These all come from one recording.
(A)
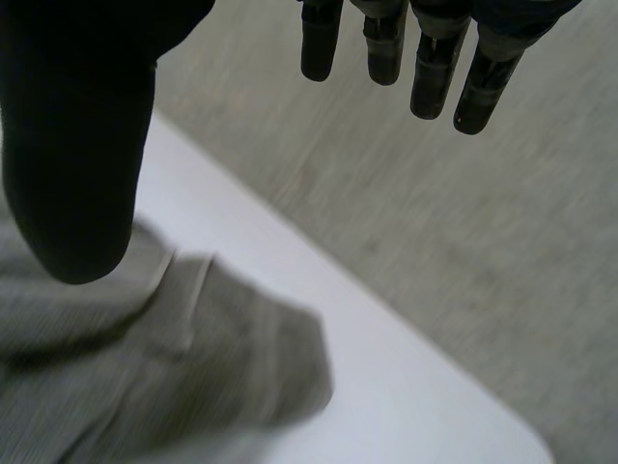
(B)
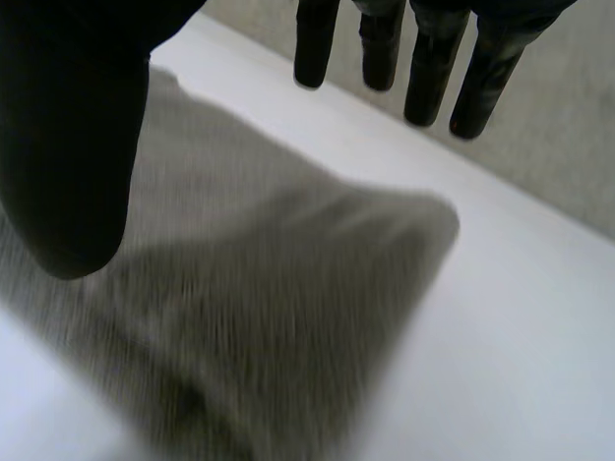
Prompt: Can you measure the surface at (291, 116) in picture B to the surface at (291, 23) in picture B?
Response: 27.3 centimetres

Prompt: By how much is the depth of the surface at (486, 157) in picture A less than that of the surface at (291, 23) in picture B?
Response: 10.9 centimetres

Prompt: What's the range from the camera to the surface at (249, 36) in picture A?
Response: 74.4 centimetres

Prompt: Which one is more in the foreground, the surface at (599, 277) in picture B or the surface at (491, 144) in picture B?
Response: The surface at (599, 277) in picture B

